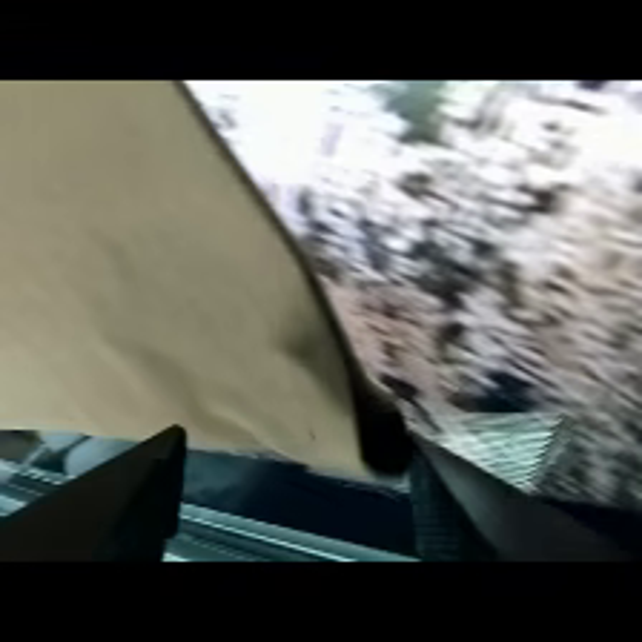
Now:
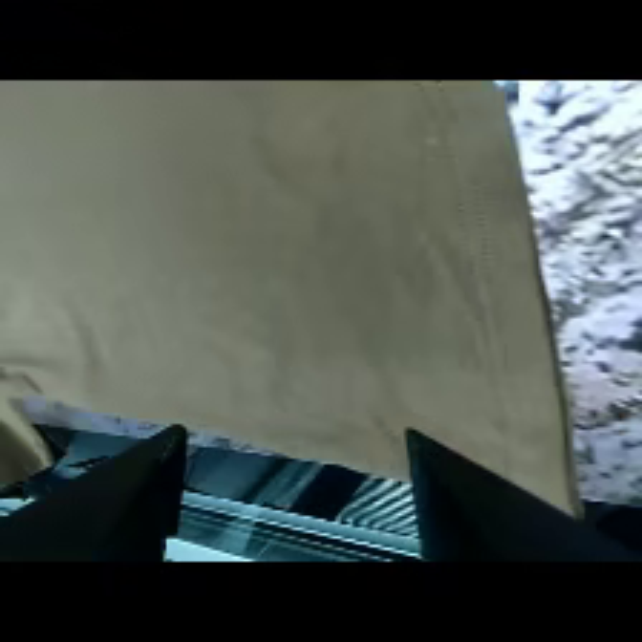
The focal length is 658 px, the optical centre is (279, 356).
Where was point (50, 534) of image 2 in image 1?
on the gripper
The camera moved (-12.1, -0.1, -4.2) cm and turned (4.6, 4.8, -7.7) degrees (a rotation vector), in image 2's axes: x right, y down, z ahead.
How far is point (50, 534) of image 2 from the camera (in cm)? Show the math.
Same point in image 1: it moves with the camera, so can't triangulate
Estimated depth ≈ 7.3 cm
